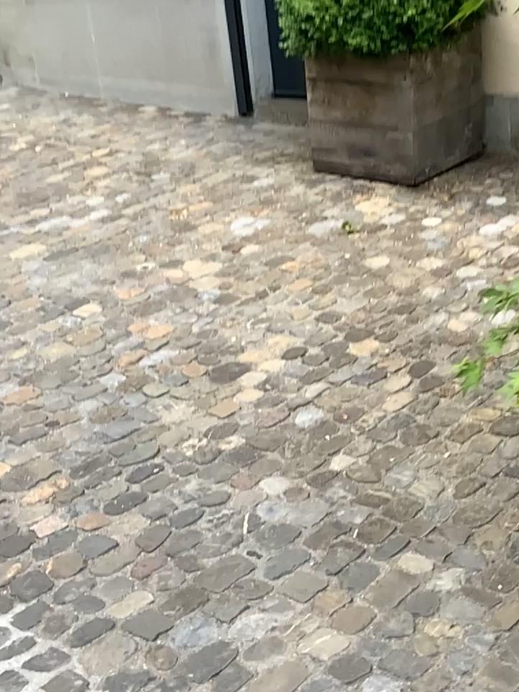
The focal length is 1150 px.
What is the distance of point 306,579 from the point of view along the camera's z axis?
249 centimetres

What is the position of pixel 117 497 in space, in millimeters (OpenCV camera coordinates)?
(-357, 382, 2893)

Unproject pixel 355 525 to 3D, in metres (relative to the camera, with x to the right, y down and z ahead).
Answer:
(0.22, 0.42, 2.66)

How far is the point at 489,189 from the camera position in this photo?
490 centimetres

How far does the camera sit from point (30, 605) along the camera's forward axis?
251cm

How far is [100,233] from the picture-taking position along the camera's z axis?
4810mm

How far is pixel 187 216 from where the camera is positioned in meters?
4.92

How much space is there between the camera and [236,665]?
226 cm

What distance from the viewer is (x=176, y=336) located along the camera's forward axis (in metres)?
3.80

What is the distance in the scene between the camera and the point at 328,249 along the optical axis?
4.43 m

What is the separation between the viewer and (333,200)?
16.3ft

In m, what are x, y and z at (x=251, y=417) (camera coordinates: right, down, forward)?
(-0.02, 0.20, 3.23)
